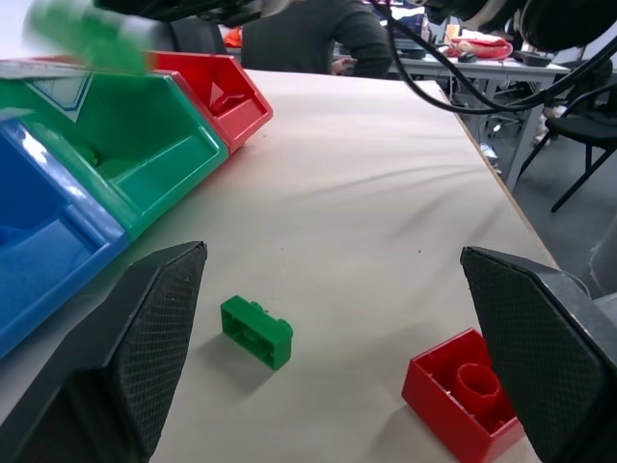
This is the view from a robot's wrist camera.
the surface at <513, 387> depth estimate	8cm
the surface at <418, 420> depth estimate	13cm
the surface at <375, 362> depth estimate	15cm
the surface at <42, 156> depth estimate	16cm
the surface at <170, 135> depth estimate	27cm
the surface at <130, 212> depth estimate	18cm
